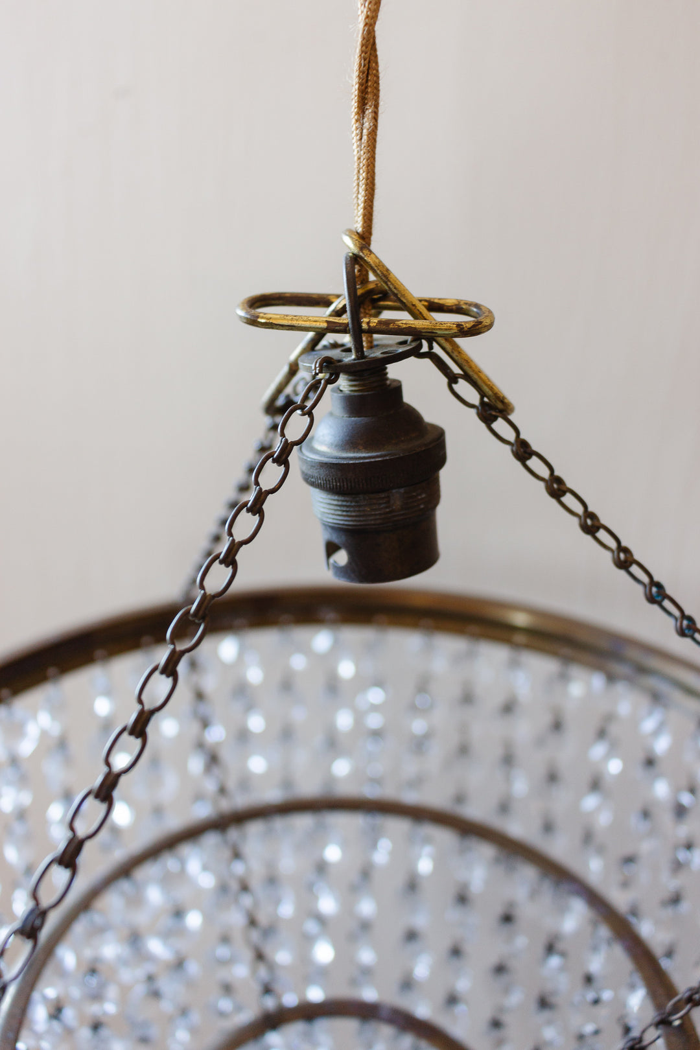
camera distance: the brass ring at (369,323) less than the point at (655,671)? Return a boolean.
true
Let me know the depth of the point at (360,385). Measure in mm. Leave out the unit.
338
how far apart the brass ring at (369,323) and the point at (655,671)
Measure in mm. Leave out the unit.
186
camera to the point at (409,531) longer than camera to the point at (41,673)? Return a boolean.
false
